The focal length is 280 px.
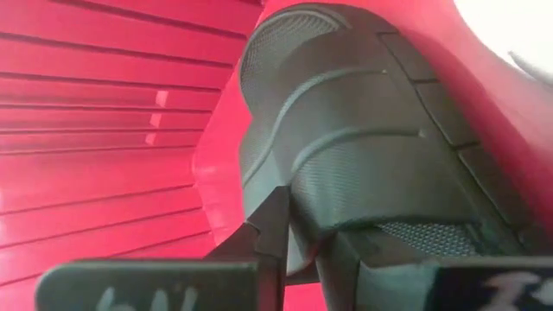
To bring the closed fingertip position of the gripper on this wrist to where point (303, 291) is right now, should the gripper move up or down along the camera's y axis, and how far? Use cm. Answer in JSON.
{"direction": "down", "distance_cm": 8.4}

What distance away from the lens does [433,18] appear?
0.13 metres

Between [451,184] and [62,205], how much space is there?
0.32 meters

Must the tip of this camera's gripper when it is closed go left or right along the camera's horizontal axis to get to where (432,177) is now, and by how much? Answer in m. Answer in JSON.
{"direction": "right", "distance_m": 0.036}

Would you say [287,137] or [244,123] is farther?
[244,123]

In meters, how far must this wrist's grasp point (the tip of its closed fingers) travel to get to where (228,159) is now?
0.19

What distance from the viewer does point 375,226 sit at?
0.241ft

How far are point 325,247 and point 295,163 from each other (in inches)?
1.15

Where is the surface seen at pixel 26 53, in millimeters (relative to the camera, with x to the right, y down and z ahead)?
(-162, -66, 181)

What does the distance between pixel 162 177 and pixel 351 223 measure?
303 millimetres

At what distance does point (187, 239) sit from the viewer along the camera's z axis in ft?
1.03

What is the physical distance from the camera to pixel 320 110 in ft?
0.32

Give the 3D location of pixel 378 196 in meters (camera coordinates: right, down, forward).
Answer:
(0.028, 0.011, 0.078)

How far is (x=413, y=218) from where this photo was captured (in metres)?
0.08

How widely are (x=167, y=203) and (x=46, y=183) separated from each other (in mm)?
115

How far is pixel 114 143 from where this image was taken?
27.8cm

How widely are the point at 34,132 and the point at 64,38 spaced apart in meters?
0.10

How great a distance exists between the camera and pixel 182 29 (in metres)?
0.21

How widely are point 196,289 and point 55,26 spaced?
21.4 centimetres

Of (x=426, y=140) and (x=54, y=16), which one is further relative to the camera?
(x=54, y=16)

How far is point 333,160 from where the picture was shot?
0.09 meters

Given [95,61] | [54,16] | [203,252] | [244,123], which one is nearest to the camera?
[54,16]

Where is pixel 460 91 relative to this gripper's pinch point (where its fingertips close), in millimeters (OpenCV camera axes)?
(73, -47, 17)

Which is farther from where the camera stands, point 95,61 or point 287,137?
point 95,61

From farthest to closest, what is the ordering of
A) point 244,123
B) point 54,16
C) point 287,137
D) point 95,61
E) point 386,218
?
point 244,123 > point 95,61 > point 54,16 > point 287,137 > point 386,218

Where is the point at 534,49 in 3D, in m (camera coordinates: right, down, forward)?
(0.096, -0.039, 0.104)

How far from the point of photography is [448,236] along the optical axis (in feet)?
0.25
